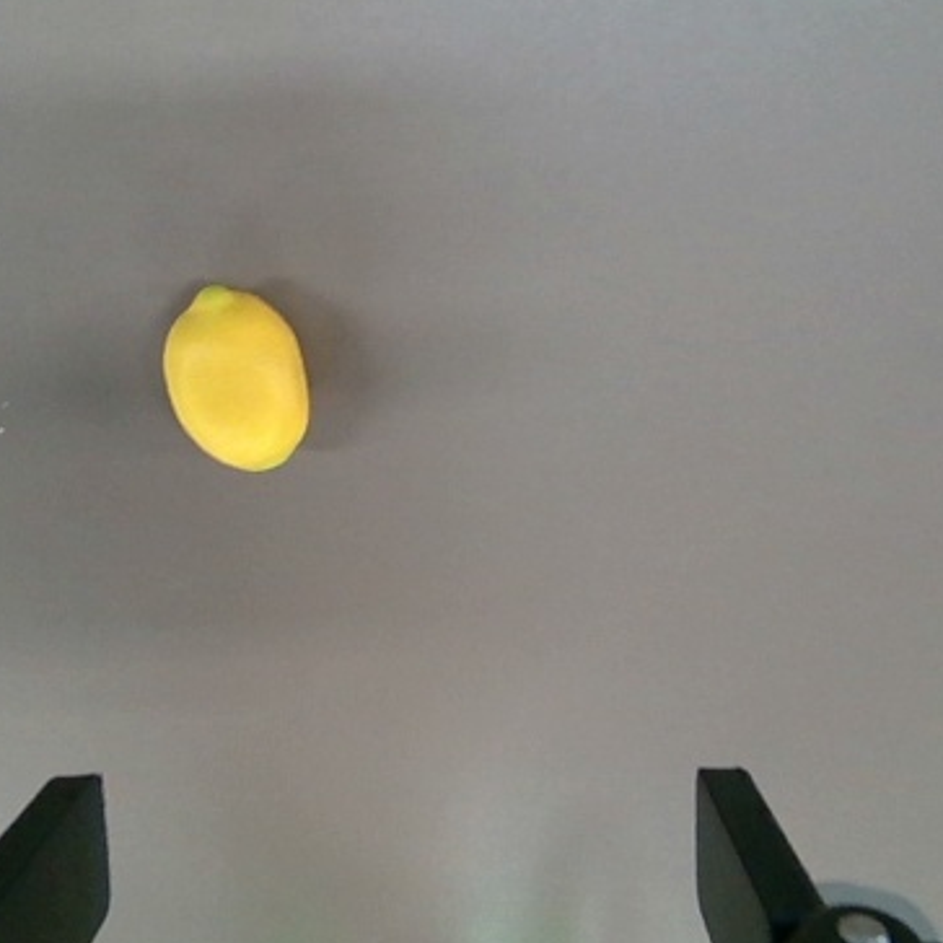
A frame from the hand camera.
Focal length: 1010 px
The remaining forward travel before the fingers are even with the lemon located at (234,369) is 30 centimetres.
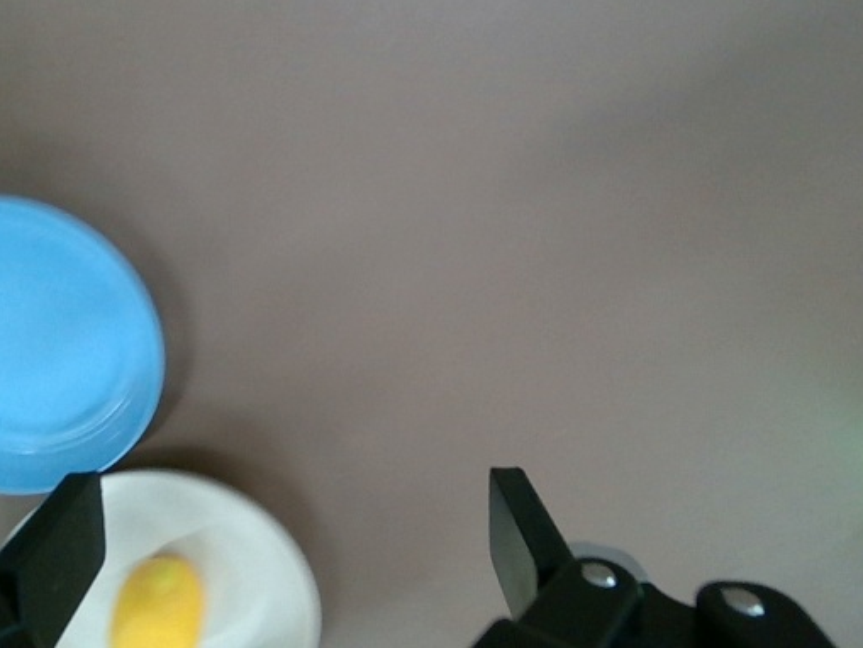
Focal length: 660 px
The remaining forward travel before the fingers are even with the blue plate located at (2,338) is 26 centimetres.
